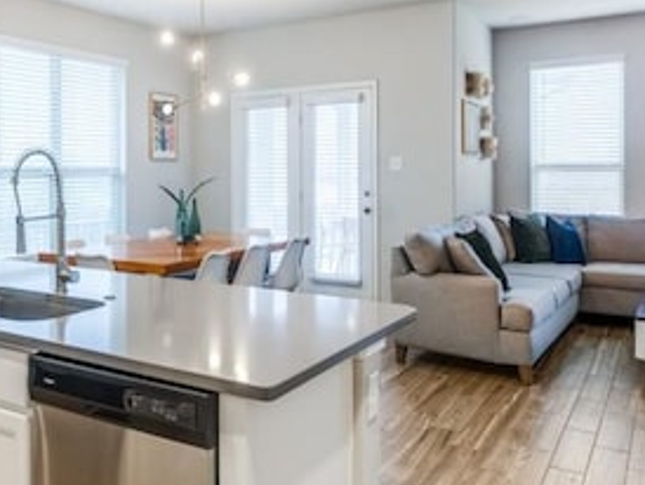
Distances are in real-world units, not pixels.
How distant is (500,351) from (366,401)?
2976mm

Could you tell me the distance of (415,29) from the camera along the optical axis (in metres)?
6.22

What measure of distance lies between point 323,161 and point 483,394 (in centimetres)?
294

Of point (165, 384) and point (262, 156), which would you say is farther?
point (262, 156)

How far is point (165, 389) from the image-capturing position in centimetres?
154

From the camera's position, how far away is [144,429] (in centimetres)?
157

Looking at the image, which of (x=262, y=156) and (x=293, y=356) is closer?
(x=293, y=356)

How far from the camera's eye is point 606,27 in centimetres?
709

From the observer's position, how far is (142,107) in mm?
6548

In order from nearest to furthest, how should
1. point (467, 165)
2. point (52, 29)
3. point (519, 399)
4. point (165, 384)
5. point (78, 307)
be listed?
1. point (165, 384)
2. point (78, 307)
3. point (519, 399)
4. point (52, 29)
5. point (467, 165)

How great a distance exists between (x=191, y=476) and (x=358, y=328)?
634mm

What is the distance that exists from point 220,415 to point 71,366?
0.42m

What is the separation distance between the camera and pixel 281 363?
1.59 metres

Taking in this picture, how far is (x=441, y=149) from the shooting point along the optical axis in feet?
20.4

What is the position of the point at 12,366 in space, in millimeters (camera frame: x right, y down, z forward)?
(-818, 327, 1784)

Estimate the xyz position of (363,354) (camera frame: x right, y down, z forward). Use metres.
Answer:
(0.09, 0.29, 1.99)

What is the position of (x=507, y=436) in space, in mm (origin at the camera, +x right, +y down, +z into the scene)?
(876, 945, 3874)

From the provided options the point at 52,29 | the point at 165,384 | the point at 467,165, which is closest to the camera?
the point at 165,384

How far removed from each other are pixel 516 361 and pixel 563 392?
297mm

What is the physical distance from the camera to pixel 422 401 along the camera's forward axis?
436cm

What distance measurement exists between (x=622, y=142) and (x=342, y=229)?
273 cm

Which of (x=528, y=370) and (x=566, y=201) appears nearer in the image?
(x=528, y=370)

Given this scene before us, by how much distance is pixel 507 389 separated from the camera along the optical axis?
4.67 metres
